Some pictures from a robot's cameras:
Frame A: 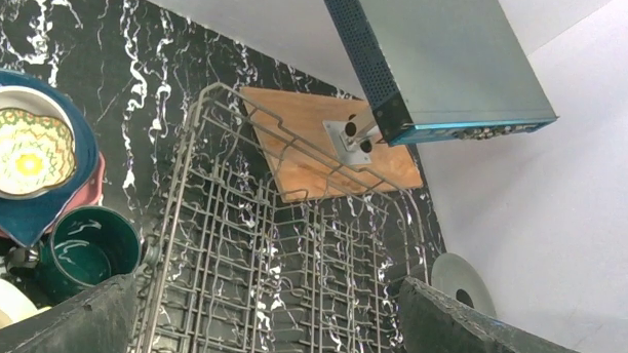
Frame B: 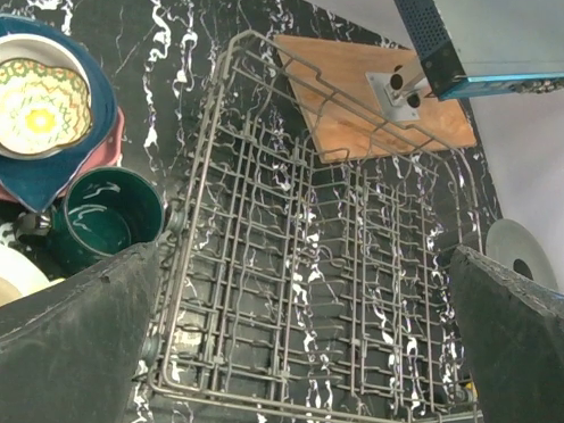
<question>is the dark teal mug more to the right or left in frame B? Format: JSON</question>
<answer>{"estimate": "left"}</answer>
